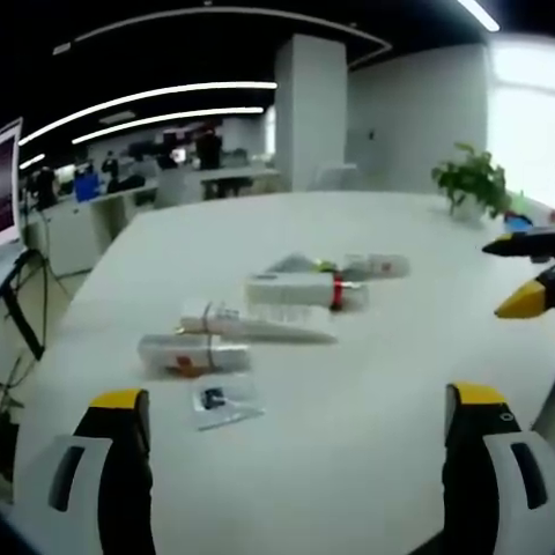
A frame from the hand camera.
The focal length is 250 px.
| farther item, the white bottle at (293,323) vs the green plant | the green plant |
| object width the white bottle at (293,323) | 0.039 meters |
